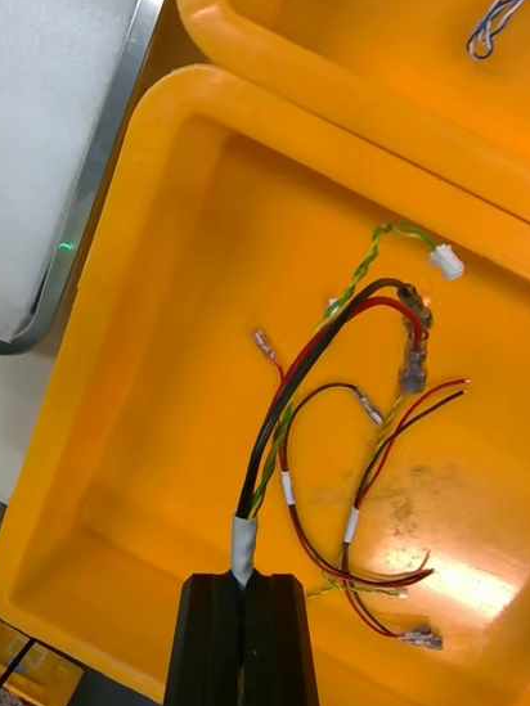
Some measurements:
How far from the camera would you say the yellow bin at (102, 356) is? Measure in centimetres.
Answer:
Around 22 centimetres.
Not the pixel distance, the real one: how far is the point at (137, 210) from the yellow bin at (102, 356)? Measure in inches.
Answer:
Roughly 3 inches.
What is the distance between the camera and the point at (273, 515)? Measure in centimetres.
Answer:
The depth is 30 centimetres.
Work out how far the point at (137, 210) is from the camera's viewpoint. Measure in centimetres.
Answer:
Depth: 18 centimetres.
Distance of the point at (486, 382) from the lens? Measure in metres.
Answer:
Around 0.25 metres.
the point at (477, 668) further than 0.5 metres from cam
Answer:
No.
